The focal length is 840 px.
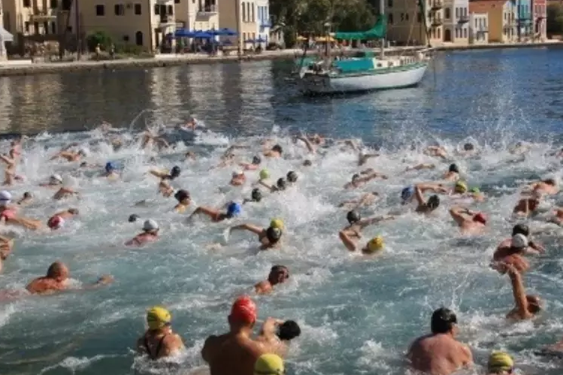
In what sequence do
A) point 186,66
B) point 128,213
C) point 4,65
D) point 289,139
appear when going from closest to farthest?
1. point 128,213
2. point 289,139
3. point 4,65
4. point 186,66

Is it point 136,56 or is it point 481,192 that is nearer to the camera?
point 481,192

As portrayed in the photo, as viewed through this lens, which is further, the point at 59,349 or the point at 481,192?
the point at 481,192

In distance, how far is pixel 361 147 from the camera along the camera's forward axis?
88.2 feet

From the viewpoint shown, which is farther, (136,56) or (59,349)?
(136,56)

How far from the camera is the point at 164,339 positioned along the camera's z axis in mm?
9956

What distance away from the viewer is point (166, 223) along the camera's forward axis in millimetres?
17235

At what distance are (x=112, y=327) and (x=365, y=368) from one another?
3.75 metres

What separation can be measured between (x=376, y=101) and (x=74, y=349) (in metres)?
38.7

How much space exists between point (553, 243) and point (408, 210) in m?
3.32

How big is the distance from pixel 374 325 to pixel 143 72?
2390 inches

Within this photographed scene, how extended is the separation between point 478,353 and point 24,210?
1228 cm

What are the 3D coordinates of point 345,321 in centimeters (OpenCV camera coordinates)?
(88, 184, 1156)

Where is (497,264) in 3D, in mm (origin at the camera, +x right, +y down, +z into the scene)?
(3422, 1212, 13212)

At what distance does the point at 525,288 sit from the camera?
41.3ft

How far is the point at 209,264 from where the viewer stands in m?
14.5

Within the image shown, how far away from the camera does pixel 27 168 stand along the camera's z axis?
2403 cm

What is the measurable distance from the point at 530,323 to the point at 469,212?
5.73m

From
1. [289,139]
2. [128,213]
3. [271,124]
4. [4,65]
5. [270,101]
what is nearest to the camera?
[128,213]

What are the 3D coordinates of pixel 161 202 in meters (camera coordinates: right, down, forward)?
(-2.72, 0.34, 19.26)

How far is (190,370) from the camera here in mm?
9612

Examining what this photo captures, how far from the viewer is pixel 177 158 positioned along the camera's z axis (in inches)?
1038

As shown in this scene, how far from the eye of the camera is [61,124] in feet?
120
